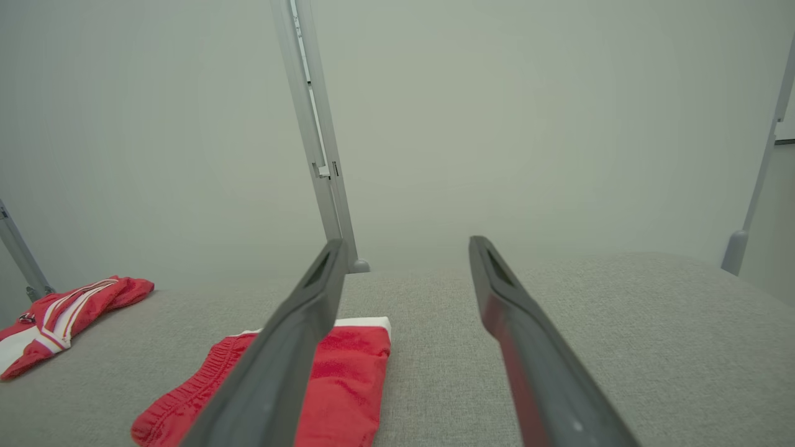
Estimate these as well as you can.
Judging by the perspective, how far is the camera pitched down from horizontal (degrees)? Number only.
19
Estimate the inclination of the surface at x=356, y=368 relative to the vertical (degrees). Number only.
69
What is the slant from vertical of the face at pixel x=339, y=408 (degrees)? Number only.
62
